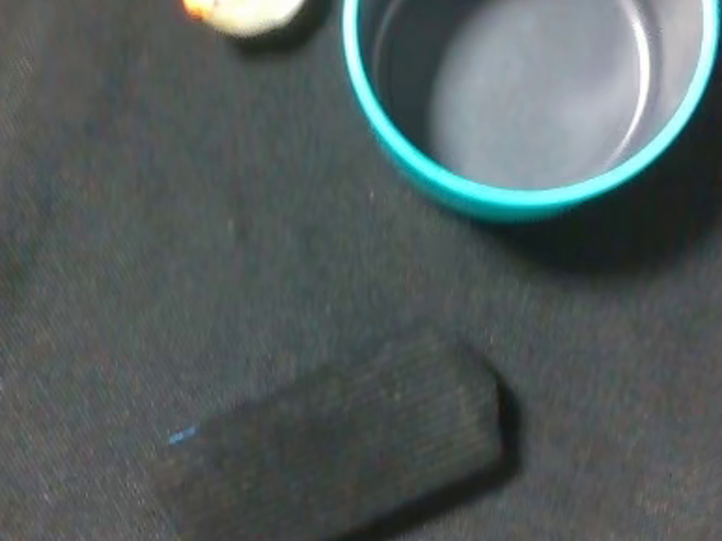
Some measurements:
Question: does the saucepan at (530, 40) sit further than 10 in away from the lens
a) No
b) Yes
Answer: b

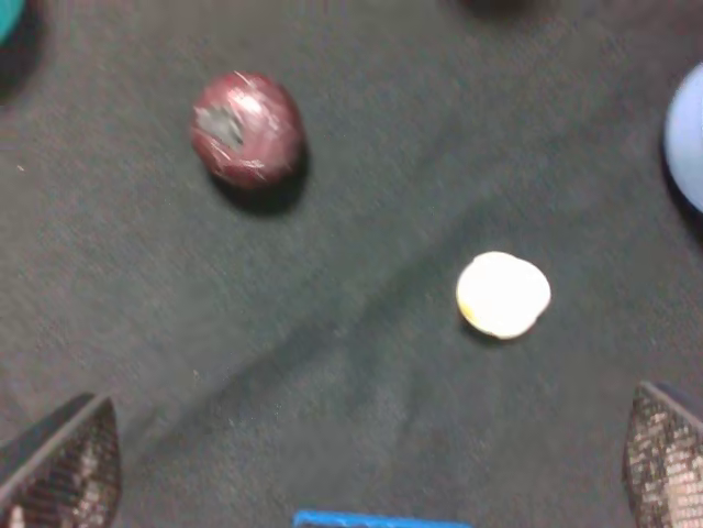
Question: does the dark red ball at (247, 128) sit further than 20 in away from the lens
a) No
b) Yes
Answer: a

